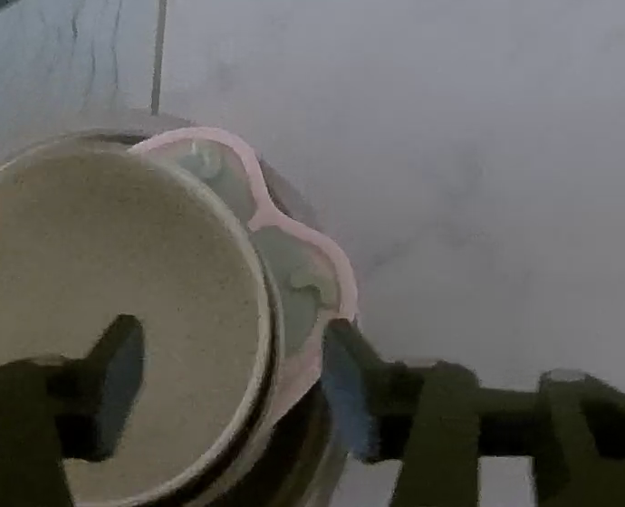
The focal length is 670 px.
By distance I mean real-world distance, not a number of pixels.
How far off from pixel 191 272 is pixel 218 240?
0.037 feet

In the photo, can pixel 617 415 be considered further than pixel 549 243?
No

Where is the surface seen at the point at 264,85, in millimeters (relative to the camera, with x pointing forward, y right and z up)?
(302, -22, 77)

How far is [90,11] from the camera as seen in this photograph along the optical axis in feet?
1.040

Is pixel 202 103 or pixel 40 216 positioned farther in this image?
pixel 202 103

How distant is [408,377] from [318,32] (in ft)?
0.786

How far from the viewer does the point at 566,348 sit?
27.1 centimetres

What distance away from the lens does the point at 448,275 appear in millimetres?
280

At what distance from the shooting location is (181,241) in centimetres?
17.2

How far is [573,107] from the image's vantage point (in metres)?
0.292

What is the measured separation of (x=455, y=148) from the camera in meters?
0.291

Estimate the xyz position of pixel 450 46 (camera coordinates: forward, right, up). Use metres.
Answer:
(0.301, 0.066, 0.095)

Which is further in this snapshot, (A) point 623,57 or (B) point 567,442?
(A) point 623,57

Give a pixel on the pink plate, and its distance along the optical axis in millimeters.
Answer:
(312,257), 213 millimeters

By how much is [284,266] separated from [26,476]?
14.9 centimetres

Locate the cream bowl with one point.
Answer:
(104, 311)

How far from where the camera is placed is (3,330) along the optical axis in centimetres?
17.5

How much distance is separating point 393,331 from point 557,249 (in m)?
0.080

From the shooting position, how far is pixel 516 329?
0.900 ft
